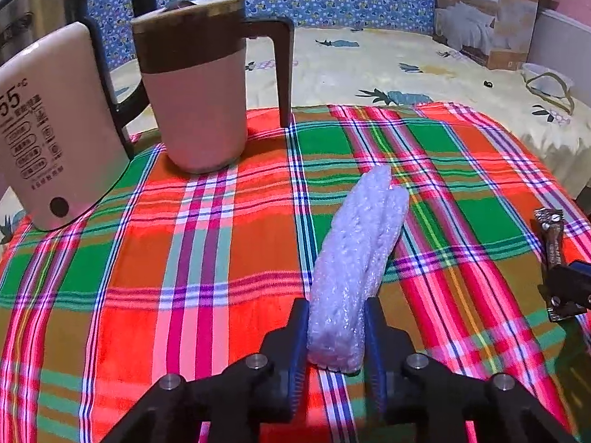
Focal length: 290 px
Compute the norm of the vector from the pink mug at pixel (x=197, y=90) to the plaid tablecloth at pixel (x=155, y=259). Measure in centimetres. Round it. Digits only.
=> 12
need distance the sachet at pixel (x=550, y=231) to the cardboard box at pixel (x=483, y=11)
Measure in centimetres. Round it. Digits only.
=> 116
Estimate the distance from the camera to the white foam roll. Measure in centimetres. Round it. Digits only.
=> 14
